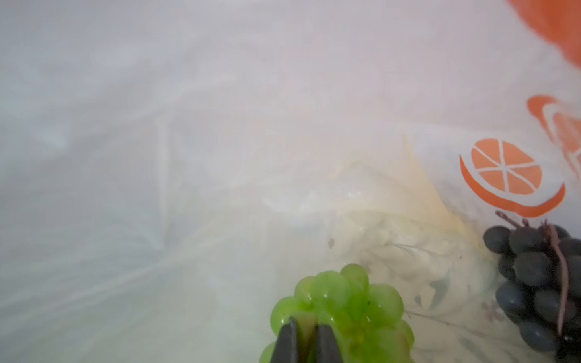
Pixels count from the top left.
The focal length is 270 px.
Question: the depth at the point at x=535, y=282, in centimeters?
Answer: 13.6 centimeters

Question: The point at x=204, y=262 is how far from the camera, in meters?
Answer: 0.246 meters

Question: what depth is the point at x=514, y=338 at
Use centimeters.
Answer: 15.8 centimeters

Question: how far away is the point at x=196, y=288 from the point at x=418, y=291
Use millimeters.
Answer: 180 millimeters

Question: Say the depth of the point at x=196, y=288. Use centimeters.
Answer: 23.3 centimeters

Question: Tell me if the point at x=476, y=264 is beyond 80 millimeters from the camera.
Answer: yes

